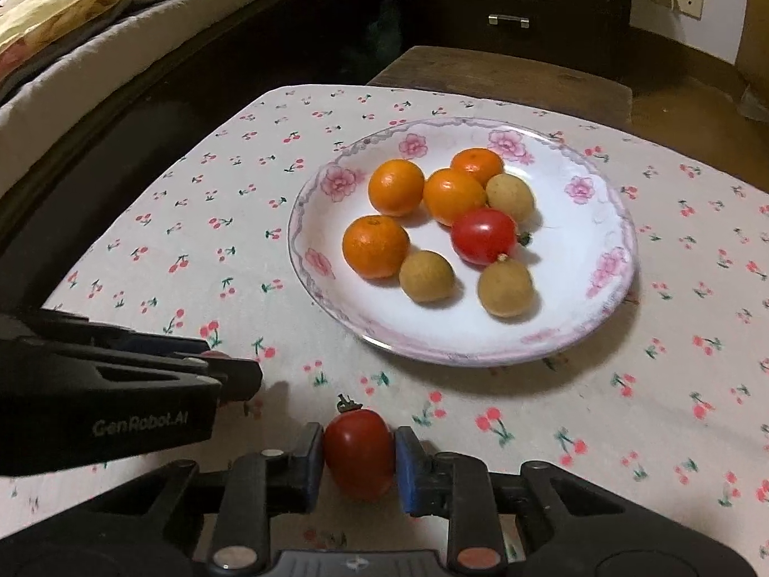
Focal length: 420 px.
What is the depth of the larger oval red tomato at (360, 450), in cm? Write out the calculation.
Real size ≈ 3.0 cm
Endpoints: (342, 491), (378, 414)
Apparent size = sqrt((378 - 342)^2 + (491 - 414)^2) = 85 px
Depth = focal length * real size / apparent size = 420 * 3.0 / 85 = 14.8 cm
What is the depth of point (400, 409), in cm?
19.2
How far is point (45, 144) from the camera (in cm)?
26.5
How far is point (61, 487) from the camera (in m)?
0.196
